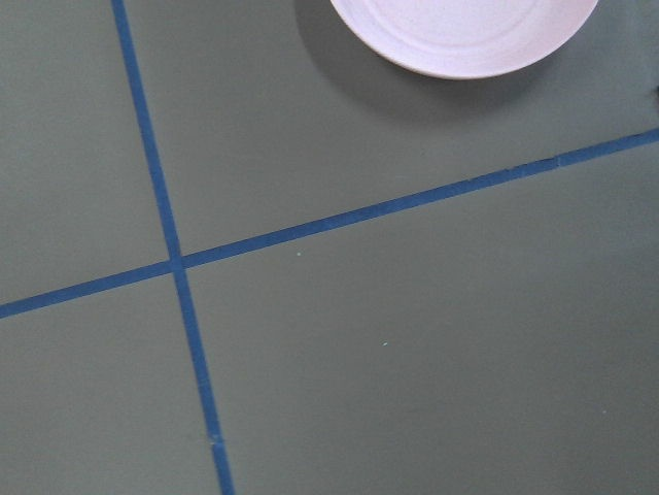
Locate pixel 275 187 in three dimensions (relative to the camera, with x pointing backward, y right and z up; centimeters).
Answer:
(-37.2, -4.2, 4.9)

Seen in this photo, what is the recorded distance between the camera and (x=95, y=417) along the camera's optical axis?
0.357 meters

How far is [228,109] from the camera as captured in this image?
37.8 cm

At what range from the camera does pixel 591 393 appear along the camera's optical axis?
1.184 feet

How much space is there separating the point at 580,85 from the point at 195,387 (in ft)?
1.254

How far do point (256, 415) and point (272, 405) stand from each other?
13 mm

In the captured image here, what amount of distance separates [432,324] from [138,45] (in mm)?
319

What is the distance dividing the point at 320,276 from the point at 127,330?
5.97 inches

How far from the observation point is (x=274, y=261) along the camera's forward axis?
0.367 metres

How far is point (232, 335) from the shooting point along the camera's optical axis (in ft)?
1.188

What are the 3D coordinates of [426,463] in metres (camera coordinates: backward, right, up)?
(-0.355, 0.072, -0.158)

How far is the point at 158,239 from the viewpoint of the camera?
0.368 meters

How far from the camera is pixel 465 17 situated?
1.263 ft

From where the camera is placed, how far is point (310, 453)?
1.166 ft

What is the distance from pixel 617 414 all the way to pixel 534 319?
9.3cm

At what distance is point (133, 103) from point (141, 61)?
35mm

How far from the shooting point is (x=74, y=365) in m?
0.360

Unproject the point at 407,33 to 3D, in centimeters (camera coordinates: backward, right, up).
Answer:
(-38.3, 6.2, 17.3)
